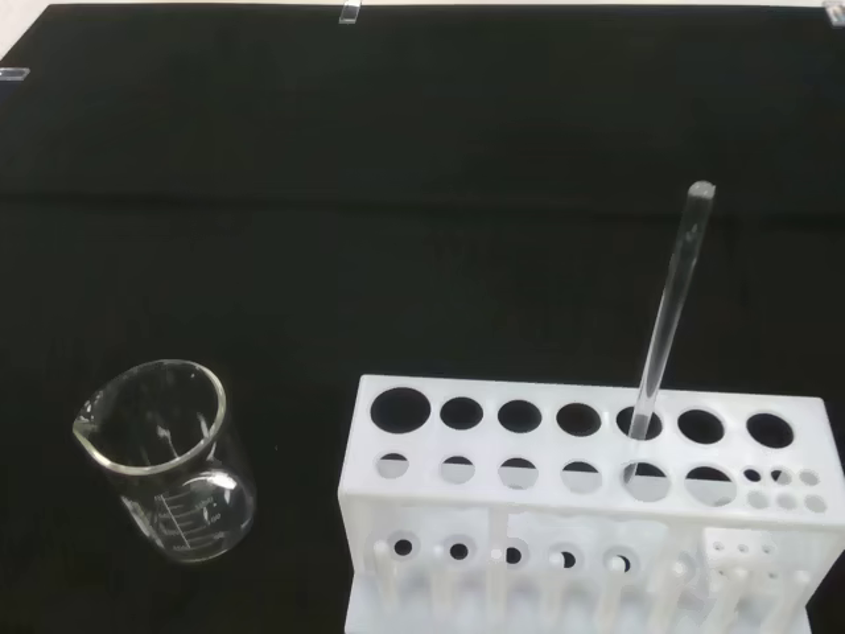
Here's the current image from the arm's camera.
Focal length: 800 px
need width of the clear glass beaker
Approximately 2.5 inches
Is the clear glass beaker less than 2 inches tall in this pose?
No
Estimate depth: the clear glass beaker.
Approximately 17.1 inches
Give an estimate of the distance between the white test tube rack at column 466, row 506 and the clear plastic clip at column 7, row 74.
Approximately 27.6 inches
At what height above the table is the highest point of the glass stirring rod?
Approximately 9.7 inches
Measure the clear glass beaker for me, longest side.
Approximately 4.4 inches
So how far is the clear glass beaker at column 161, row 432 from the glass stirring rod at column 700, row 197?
Approximately 12.0 inches
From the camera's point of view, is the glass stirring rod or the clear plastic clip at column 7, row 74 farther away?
The clear plastic clip
